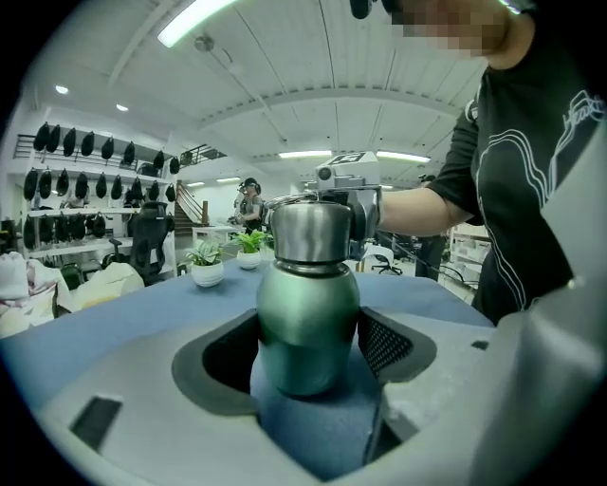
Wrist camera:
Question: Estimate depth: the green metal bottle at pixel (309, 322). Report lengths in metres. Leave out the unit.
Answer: 0.075

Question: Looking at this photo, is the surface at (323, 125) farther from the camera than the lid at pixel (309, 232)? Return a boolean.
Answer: true

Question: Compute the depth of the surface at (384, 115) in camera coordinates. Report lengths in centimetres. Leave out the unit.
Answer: 179.0

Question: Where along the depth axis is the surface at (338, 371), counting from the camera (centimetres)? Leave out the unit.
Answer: 8.3

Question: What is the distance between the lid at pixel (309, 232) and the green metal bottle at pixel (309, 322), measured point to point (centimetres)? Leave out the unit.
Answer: 5.2

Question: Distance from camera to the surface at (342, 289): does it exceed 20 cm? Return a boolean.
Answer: false

